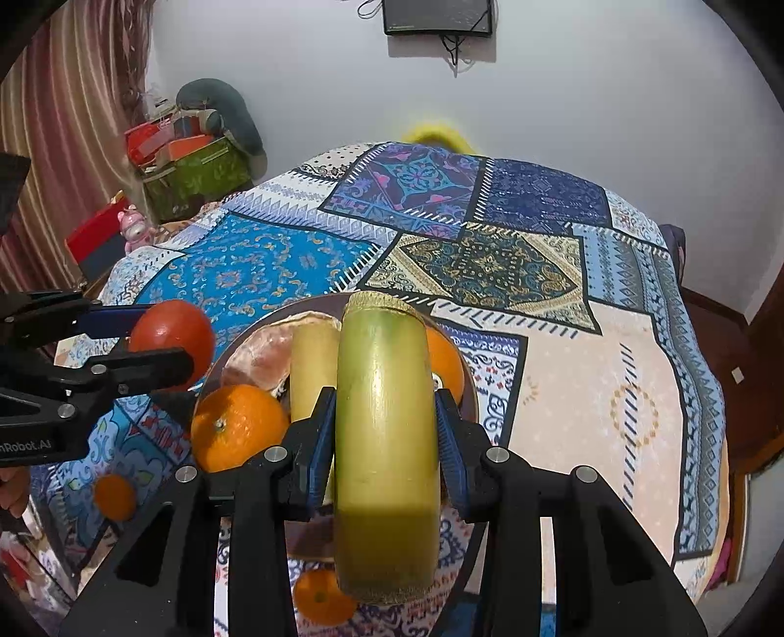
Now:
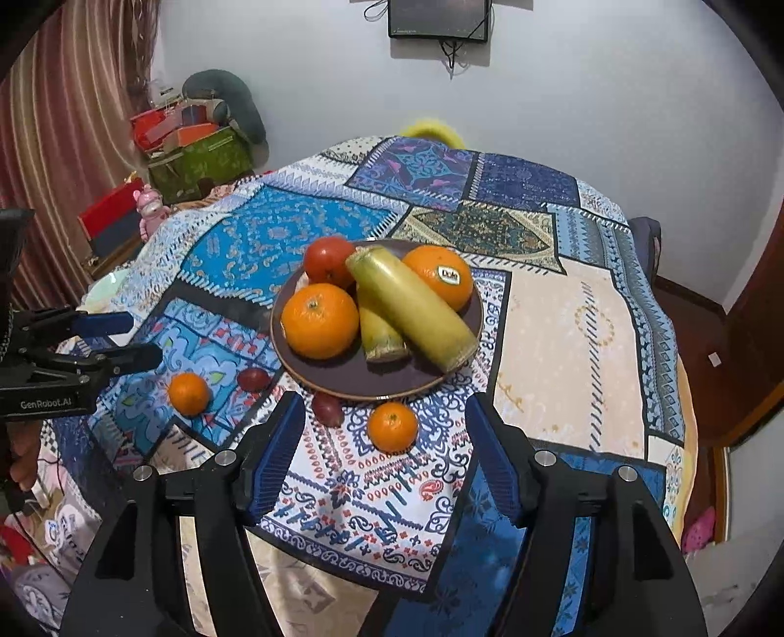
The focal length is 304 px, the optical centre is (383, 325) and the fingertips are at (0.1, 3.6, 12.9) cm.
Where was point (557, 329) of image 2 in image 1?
[587, 426]
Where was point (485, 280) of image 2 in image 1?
[488, 354]
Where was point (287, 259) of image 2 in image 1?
[227, 323]
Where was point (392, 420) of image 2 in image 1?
[319, 599]
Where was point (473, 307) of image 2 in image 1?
[467, 406]
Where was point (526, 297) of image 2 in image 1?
[547, 378]
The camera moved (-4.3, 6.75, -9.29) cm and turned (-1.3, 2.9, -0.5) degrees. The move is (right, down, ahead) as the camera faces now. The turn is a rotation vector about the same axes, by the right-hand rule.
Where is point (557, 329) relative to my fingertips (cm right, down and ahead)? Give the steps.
In image 1: (587, 426)
Lens distortion: too large to triangulate
Depth ≈ 27.1 cm
Right of the camera ≈ 17.6 cm
Down from the camera ≈ 0.4 cm
Offset = (right, down, depth) - fingertips = (17.6, 0.4, 27.1) - (0.1, 3.6, 12.9) = (17.5, -3.2, 14.2) cm
Would the fingertips close on that exact spot? no
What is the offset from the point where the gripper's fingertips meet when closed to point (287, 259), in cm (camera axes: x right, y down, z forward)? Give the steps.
In image 1: (227, 323)
Lens distortion: too large to triangulate
Depth ≈ 34.0 cm
Right of the camera ≈ -11.2 cm
Down from the camera ≈ -7.7 cm
Offset = (right, down, depth) - fingertips = (-11.2, -7.7, 34.0) - (0.1, 3.6, 12.9) = (-11.3, -11.3, 21.1) cm
Would the fingertips close on that exact spot? no
